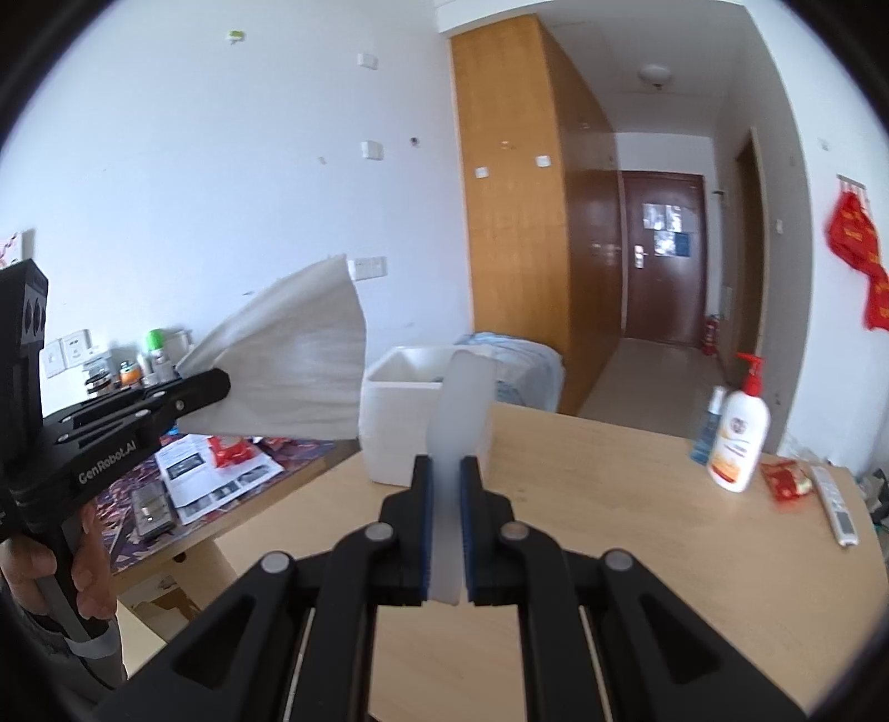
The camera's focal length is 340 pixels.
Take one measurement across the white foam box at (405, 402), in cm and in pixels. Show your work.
Physical size ≈ 22.5 cm
Endpoints: (365, 463), (443, 345)
Size in the image = √((443 − 365)² + (463 − 345)²) = 141 px
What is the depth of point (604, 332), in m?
2.60
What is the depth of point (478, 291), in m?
1.90
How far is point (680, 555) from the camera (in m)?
0.28
